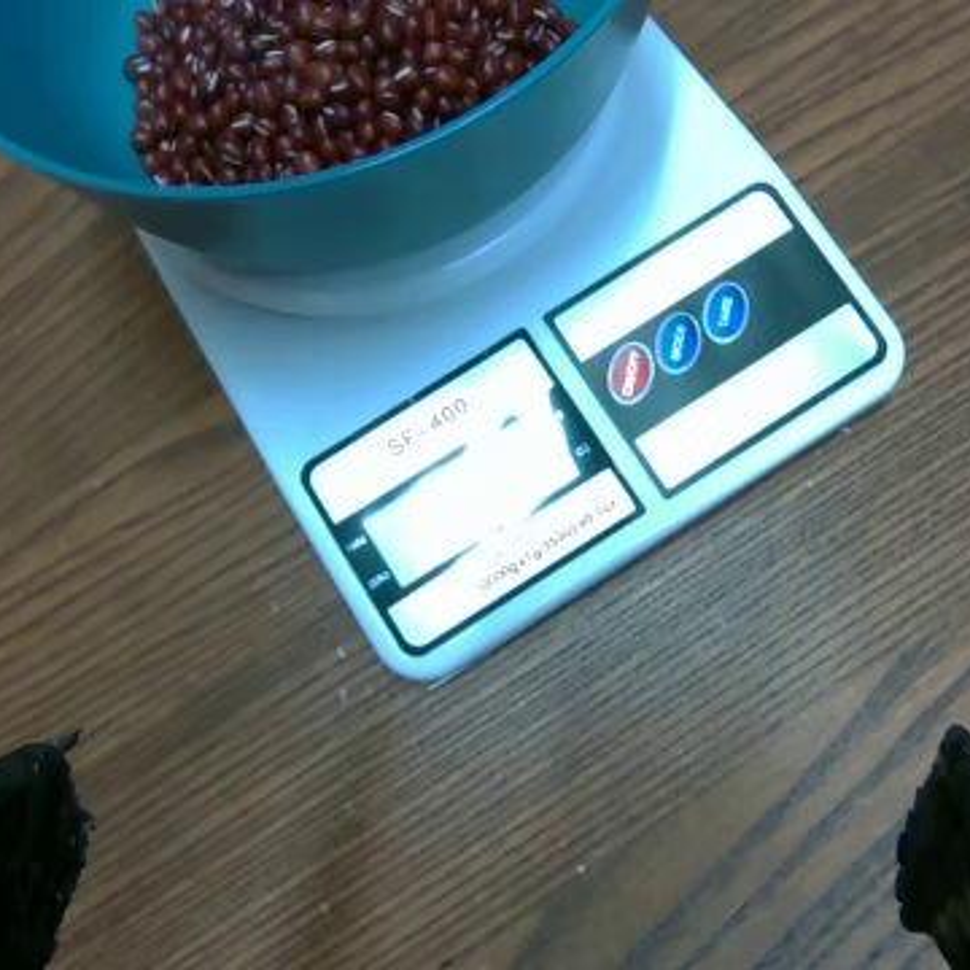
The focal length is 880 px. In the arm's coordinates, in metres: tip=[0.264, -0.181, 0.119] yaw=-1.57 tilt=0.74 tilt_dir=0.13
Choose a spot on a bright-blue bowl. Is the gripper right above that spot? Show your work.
Bright-blue bowl: at (17, 57)
Spot straight below the gripper: (565, 764)
Offset right in the image ≈ -0.119 m
Offset up in the image ≈ 0.153 m
Image right, in the arm's axes = (cos(yaw), sin(yaw)) = (cos(-1.57), sin(-1.57)) = (0.001, -1.000)
Image up, in the arm's axes = (-sin(yaw), cos(yaw)) = (1.000, 0.001)
Move = offset right * image right + offset up * image up = -0.119 * (0.001, -1.000) + 0.153 * (1.000, 0.001) = (0.153, 0.119) m
Goal = tip + move = (0.264, -0.181) + (0.153, 0.119) = (0.417, -0.062) m
Length of the move = sqrt(0.153^2 + 0.119^2) = 0.194 m
Lined up (within 0.02 m)? 0.194 >= 0.02, so no
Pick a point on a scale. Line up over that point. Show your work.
Scale: at (515, 394)
Spot straight below the gripper: (565, 764)
Offset right in the image ≈ -0.011 m
Offset up in the image ≈ 0.089 m
Image right, in the arm's axes = (cos(yaw), sin(yaw)) = (cos(-1.57), sin(-1.57)) = (0.001, -1.000)
Image up, in the arm's axes = (-sin(yaw), cos(yaw)) = (1.000, 0.001)
Move = offset right * image right + offset up * image up = -0.011 * (0.001, -1.000) + 0.089 * (1.000, 0.001) = (0.089, 0.011) m
Goal = tip + move = (0.264, -0.181) + (0.089, 0.011) = (0.353, -0.170) m
Length of the move = sqrt(0.089^2 + 0.011^2) = 0.090 m
Already lined up (within 0.02 m)? 0.090 >= 0.02, so no
